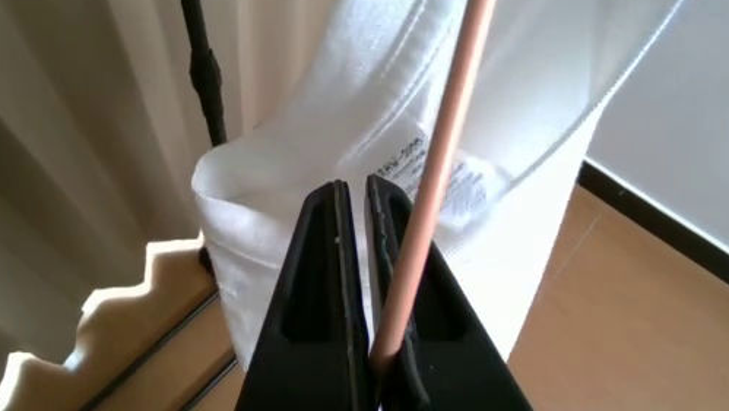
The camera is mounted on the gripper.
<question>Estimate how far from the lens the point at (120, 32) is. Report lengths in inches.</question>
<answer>26.4 inches</answer>
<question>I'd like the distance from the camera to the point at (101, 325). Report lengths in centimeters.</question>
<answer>113.7 centimeters</answer>
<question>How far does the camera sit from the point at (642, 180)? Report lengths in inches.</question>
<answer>57.5 inches</answer>
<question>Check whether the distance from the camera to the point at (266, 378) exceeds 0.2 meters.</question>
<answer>no</answer>
